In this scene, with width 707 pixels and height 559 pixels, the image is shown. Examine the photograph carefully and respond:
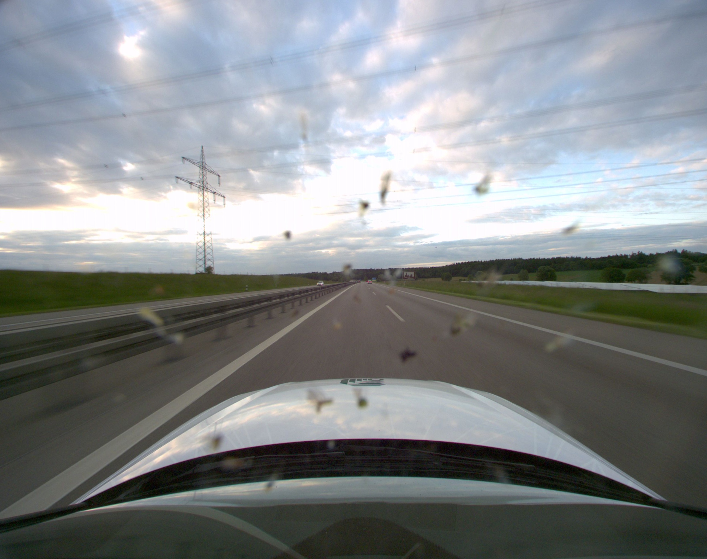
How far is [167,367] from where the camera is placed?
4.93 meters

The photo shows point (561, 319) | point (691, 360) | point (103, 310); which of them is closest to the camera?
point (691, 360)

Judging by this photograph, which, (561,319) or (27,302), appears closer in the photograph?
(561,319)

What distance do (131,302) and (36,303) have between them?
5.76 metres

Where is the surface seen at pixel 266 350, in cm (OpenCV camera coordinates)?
(-203, 158, 582)

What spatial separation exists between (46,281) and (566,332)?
115ft

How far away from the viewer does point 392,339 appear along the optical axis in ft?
21.9

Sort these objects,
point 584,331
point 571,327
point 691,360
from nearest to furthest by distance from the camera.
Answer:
point 691,360 → point 584,331 → point 571,327

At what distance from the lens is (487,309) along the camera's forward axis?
13.1 meters

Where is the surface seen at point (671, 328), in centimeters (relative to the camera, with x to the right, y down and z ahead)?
(885, 141, 748)

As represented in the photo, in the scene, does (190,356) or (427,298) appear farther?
(427,298)

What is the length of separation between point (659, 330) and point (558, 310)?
424 centimetres

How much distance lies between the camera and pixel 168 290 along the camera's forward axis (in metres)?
32.5

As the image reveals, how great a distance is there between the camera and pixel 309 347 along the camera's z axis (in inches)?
240

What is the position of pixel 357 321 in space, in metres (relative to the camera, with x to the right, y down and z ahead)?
(-0.03, 1.59, 9.74)

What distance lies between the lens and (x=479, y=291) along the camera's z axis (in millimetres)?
24227

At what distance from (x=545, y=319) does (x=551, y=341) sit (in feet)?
14.1

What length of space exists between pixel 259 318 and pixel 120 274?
34.6 m

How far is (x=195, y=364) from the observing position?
5.02 m

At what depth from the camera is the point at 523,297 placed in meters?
17.5

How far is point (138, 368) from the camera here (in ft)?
16.8

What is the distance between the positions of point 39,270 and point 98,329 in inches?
1444

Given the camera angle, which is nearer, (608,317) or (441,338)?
(441,338)
